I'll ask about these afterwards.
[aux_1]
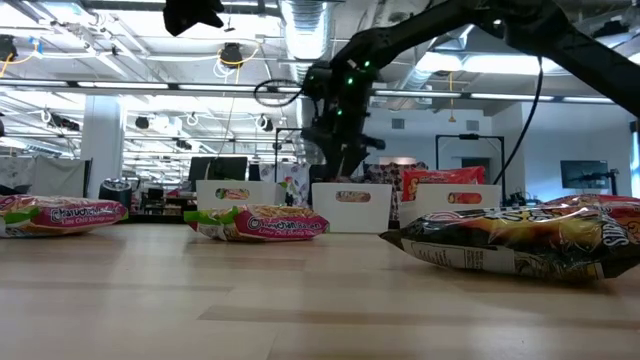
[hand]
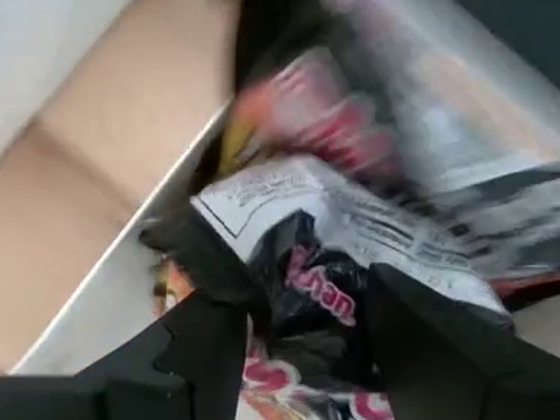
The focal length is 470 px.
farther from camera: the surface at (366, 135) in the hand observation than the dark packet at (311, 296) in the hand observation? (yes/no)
yes
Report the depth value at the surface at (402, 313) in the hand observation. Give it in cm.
approx. 8.4 centimeters
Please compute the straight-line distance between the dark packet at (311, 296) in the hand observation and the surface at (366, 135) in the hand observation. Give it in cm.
approx. 4.7 centimeters
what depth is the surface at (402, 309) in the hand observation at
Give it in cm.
approx. 8.4 centimeters
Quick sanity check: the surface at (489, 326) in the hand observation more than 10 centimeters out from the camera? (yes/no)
no
